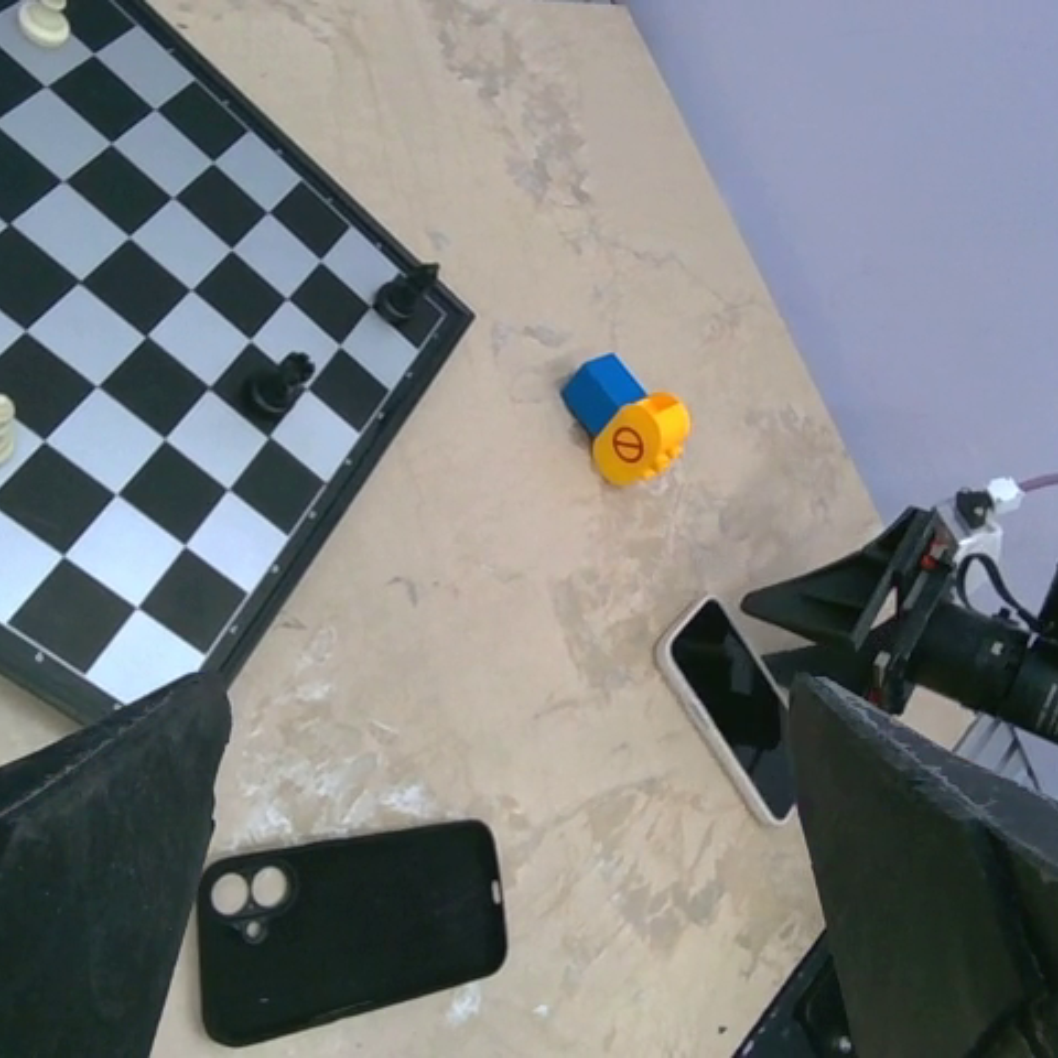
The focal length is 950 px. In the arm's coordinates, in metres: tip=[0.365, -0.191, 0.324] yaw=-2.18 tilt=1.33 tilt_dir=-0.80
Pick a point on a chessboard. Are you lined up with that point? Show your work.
Chessboard: at (78, 252)
Where the gripper would land if lowered straight down: (71, 851)
Error right in the picture ~ -0.050 m
Error up in the picture ~ 0.253 m
Picture right, in the arm's axes = (cos(yaw), sin(yaw)) = (cos(-2.18), sin(-2.18)) = (-0.572, -0.820)
Picture up, in the arm's axes = (-sin(yaw), cos(yaw)) = (0.820, -0.572)
Move = error right * picture right + error up * picture up = -0.050 * (-0.572, -0.820) + 0.253 * (0.820, -0.572) = (0.236, -0.104) m
Goal = tip + move = (0.365, -0.191) + (0.236, -0.104) = (0.601, -0.295) m
Distance to move = sqrt(0.236**2 + (-0.104)**2) = 0.258 m
Lined up (within 0.02 m)? 0.258 >= 0.02, so no
